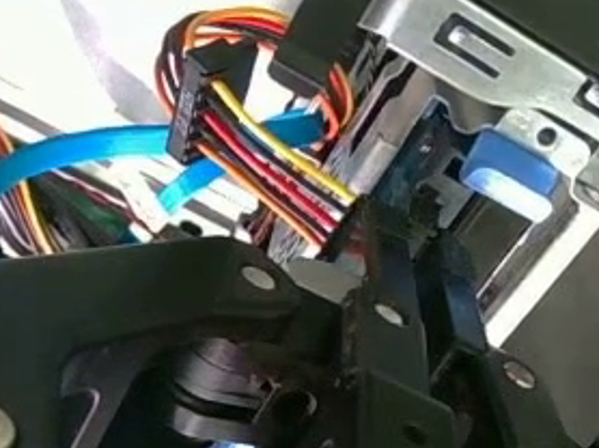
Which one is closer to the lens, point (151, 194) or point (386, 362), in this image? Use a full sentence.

Of point (151, 194) and point (386, 362), the one in front from the camera's view is point (386, 362).

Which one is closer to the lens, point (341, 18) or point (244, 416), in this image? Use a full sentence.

Of point (341, 18) and point (244, 416), the one in front from the camera's view is point (244, 416).

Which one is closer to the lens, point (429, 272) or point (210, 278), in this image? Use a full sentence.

Of point (429, 272) and point (210, 278), the one in front from the camera's view is point (210, 278).

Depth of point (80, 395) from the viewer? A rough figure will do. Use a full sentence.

Point (80, 395) has a depth from the camera of 90 mm.

